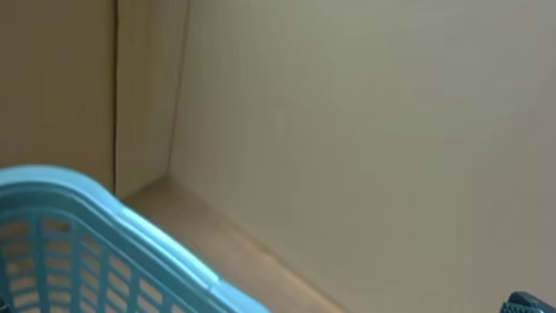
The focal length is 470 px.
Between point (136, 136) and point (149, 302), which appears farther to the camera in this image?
point (136, 136)

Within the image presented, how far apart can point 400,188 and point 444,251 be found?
86 mm

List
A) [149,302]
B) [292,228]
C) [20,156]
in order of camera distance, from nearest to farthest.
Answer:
[149,302] → [20,156] → [292,228]

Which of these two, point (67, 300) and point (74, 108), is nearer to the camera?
point (67, 300)

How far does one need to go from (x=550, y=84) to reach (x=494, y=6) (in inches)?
3.19

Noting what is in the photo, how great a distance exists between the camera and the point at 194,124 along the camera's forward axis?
0.712m

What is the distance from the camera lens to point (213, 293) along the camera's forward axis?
1.092ft

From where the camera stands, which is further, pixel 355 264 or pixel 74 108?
pixel 355 264

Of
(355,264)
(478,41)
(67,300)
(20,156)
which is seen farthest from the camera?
(355,264)

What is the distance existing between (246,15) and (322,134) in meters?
0.172

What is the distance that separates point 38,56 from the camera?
0.510m

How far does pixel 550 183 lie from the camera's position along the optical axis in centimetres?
43.4

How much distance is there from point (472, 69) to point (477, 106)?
3.5 centimetres

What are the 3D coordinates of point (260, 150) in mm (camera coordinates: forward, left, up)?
(647, 25, 8)

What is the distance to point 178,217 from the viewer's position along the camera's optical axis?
0.757m

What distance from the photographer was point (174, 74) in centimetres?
67.6

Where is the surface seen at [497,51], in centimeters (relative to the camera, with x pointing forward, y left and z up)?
(41.5, -19.2, 9.2)

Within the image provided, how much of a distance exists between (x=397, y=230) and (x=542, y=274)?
0.500 feet

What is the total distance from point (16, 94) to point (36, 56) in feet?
0.157

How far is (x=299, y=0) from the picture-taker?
1.685ft

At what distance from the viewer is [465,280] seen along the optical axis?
53.2cm

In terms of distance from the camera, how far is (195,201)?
790 millimetres

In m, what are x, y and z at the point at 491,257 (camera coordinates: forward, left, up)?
(0.500, -0.224, -0.106)
